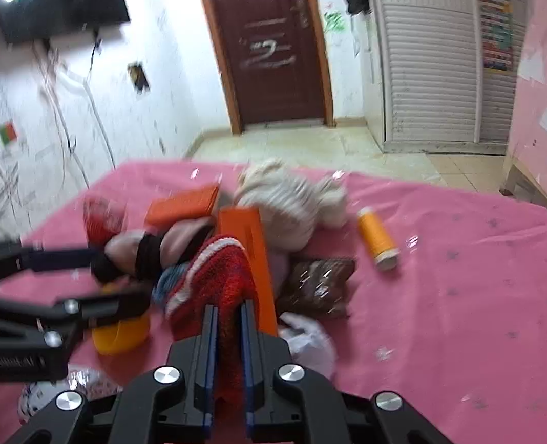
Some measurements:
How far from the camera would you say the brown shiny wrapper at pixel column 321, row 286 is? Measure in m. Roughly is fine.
0.19 m
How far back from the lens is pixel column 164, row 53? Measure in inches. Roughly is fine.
79 in
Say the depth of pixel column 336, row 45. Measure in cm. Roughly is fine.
222 cm
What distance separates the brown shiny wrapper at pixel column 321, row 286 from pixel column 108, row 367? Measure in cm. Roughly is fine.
15 cm
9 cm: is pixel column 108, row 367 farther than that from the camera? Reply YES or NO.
YES
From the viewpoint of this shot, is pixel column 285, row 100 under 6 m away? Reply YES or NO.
YES
